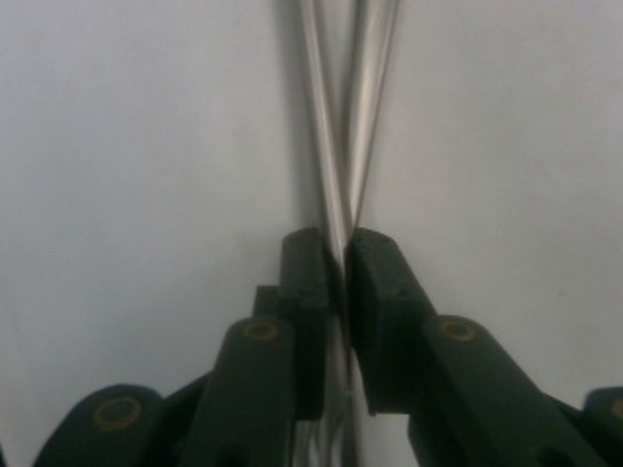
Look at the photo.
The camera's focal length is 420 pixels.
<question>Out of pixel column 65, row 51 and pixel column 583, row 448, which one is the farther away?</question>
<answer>pixel column 65, row 51</answer>
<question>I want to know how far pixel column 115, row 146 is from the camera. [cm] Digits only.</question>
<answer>10.9</answer>
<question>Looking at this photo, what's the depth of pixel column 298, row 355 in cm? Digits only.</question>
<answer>7.2</answer>
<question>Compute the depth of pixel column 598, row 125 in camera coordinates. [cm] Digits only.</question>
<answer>11.9</answer>
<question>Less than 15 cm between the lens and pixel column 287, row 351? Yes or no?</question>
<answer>Yes</answer>
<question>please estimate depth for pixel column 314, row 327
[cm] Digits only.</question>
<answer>7.1</answer>
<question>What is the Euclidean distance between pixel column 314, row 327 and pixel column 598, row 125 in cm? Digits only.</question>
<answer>10.3</answer>
